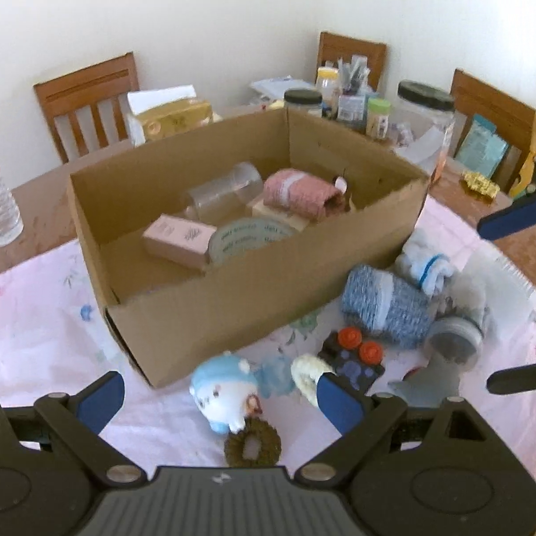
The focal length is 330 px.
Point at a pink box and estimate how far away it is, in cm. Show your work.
Position in the image: (178, 237)
Edges: (173, 261), (183, 218)
Span in pixels = √((183 - 173)² + (261 - 218)²) = 44 px
Actual span ≈ 4.7 cm
Depth = focal length · actual span / span in pixels = 330 · 4.7 / 44 = 35.2 cm
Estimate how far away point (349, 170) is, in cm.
33.7
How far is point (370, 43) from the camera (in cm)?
93.5
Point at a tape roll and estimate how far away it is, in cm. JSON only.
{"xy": [247, 237], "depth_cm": 32.4}
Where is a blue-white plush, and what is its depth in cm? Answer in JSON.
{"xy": [225, 392], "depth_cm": 20.7}
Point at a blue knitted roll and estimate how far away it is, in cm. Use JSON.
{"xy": [386, 310], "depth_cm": 23.9}
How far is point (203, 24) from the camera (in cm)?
97.1
